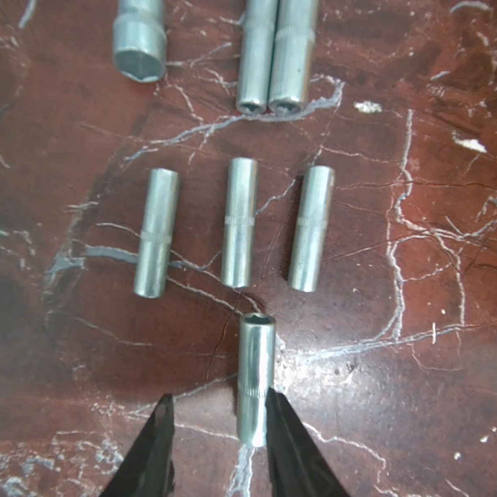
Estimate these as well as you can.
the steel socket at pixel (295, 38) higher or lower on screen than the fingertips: higher
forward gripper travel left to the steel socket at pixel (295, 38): 5.7 centimeters
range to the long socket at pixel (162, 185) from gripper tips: 7.5 centimeters
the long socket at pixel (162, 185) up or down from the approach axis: up
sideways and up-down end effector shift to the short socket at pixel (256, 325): right 1.4 centimeters / up 1.3 centimeters
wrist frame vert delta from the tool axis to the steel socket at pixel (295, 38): up 10.5 centimeters
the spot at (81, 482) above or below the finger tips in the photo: below
